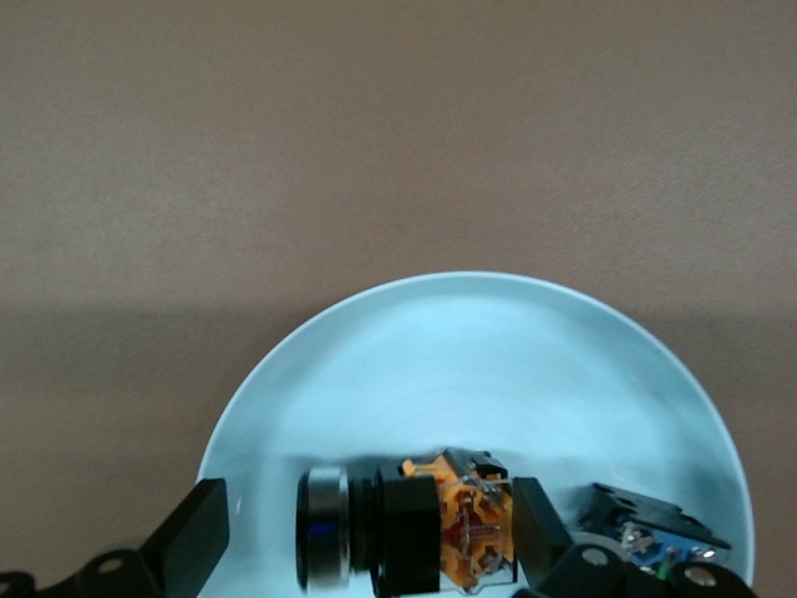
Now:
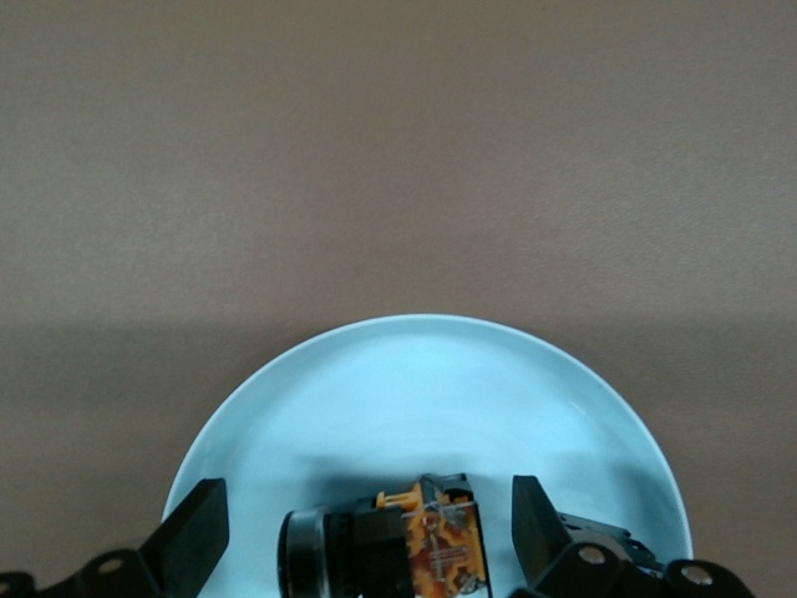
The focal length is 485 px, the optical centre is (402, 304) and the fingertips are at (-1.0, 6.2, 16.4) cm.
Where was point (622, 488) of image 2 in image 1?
[675, 465]
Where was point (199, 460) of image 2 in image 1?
[225, 438]
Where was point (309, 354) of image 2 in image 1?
[345, 316]
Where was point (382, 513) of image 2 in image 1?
[412, 482]
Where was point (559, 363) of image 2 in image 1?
[616, 327]
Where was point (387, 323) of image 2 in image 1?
[429, 281]
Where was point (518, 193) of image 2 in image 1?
[571, 148]
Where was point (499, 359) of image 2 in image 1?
[550, 324]
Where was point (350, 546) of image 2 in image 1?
[378, 512]
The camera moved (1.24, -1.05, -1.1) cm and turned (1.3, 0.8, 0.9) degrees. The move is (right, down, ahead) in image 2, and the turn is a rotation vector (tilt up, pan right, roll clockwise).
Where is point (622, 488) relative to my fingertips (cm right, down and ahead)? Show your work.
Match in image 1: (675, 465)
Lens distortion: small
Without the rotation = (675, 465) rotated by (-1.3, -0.8, -0.9) degrees = (671, 472)
Parallax in x = 671 − 622 = 49 px
Pixels from centre = 671 − 402 = 269 px
Depth = (focal length × move right − pixels from centre × move ahead) / parallax = (485 × 1.24 − 269 × (-1.1)) / 49 = (601.4 − (-295.9)) / 49 = 897.3 / 49 = 18.3 cm
Right of the camera ≈ 8.4 cm
Down from the camera ≈ 7.1 cm
From the fingertips = (right, down, depth) − fingertips = (8.4, 7.1, 18.3) − (-1.0, 6.2, 16.4) = (9.4, 0.9, 1.9) cm
Is that point where the fingertips would close? no
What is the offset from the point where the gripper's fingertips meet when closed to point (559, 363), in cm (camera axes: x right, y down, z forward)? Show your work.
Match in image 1: (616, 327)
Lens distortion: small
Without the rotation = (616, 327) rotated by (-1.3, -0.8, -0.9) degrees = (609, 335)
Parallax in x = 609 − 559 = 50 px
Pixels from centre = 609 − 402 = 207 px
Depth = (focal length × move right − pixels from centre × move ahead) / parallax = (485 × 1.24 − 207 × (-1.1)) / 50 = (601.4 − (-227.7)) / 50 = 829.1 / 50 = 16.6 cm
Right of the camera = (x − centre x) × depth / focal length = (559 − 402) × 16.6 / 485 = 5.4 cm
Down from the camera = (y − centre y) × depth / focal length = (363 − 304) × 16.6 / 485 = 2.0 cm
From the fingertips = (right, down, depth) − fingertips = (5.4, 2.0, 16.6) − (-1.0, 6.2, 16.4) = (6.4, -4.2, 0.2) cm
Is that point where the fingertips would close? no
